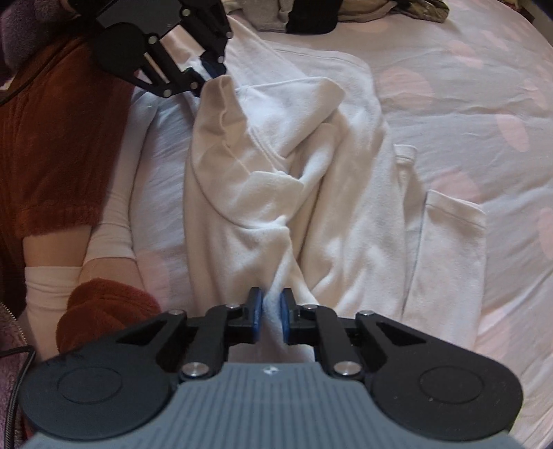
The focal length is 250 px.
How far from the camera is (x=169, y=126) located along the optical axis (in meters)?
0.283

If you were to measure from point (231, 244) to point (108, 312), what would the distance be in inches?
4.94

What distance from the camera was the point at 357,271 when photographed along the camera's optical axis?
203 millimetres

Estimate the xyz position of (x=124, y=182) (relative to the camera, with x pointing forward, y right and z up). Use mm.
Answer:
(263, -173, 58)

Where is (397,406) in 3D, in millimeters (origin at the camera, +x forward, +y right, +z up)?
(40, 26, -36)

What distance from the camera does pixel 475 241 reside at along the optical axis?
20.8 cm

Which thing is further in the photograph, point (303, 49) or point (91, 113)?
point (303, 49)

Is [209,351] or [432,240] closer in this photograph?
[209,351]

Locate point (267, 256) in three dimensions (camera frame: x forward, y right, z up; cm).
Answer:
(14.8, -0.3, -1.4)

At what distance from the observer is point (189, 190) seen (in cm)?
17.0

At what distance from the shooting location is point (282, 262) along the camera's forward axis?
149mm

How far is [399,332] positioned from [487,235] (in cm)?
24.0

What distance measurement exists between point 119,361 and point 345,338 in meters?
0.064

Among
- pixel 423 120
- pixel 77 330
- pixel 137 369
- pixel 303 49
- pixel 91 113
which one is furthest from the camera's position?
pixel 303 49

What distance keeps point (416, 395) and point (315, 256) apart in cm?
16.1

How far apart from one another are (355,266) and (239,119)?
150 millimetres

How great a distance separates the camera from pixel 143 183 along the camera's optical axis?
0.274 m

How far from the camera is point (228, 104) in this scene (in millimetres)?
185

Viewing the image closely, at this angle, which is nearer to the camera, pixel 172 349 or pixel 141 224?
pixel 172 349

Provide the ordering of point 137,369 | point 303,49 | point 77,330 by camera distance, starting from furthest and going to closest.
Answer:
point 303,49
point 77,330
point 137,369

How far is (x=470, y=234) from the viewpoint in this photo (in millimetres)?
210

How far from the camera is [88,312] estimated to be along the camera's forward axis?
16.1 centimetres

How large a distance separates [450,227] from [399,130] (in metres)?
0.118
